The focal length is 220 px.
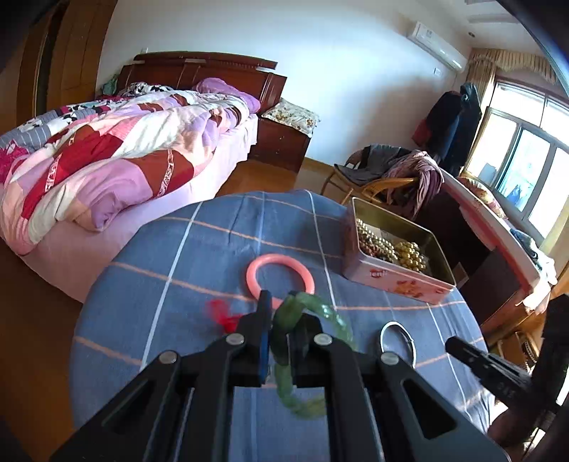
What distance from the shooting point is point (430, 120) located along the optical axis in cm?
151.8

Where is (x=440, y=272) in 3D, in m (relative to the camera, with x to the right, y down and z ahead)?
(0.285, 0.053, 0.302)

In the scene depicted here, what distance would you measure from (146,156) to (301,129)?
5.340 feet

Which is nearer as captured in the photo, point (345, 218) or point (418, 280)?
point (418, 280)

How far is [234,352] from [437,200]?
1737 millimetres

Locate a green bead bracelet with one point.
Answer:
(285,320)

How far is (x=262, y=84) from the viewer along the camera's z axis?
166.8cm

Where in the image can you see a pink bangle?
(279, 281)

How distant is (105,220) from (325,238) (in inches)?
17.84

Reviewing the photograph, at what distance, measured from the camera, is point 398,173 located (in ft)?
3.373

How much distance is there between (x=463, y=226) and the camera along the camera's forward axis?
1.151m

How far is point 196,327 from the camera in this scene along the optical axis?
0.168 meters

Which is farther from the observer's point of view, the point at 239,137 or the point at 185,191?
the point at 239,137

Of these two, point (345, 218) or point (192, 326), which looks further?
point (345, 218)

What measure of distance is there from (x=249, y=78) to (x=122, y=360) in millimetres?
2253

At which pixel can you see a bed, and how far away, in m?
[107,160], 0.382 m

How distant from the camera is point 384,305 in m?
0.254

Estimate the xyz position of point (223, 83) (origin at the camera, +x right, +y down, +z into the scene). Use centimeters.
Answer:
(-49.1, -144.7, 155.4)

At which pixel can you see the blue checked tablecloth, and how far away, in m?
[199,256], 0.223 m

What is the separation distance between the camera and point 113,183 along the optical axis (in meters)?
0.357

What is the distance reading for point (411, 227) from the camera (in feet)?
1.184
